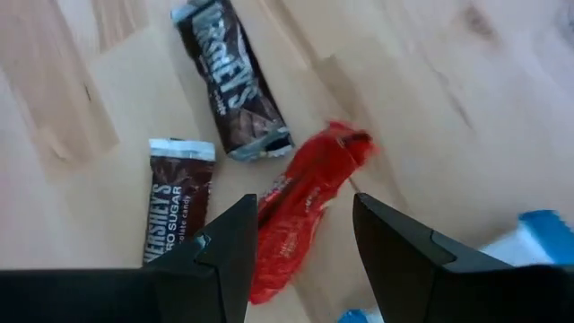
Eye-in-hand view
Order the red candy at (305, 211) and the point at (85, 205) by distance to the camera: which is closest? red candy at (305, 211)
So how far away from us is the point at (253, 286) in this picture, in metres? 0.107
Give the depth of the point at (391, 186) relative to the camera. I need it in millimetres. 124
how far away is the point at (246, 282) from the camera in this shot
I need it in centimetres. 8.4
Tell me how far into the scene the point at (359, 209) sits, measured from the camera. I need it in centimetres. 10.0
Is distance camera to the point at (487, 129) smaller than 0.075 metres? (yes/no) no
